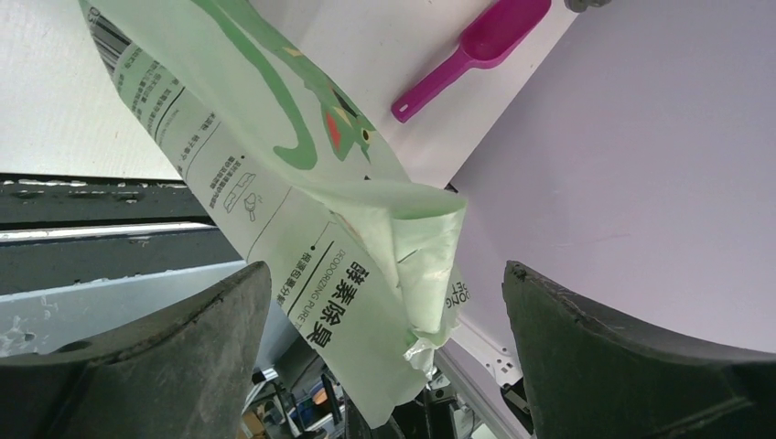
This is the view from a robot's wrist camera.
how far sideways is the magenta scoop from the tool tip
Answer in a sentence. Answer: Laterally, the magenta scoop lies away from the gripper tips by 12.9 cm right.
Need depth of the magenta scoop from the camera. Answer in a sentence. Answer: The camera sees the magenta scoop at a depth of 47.1 cm.
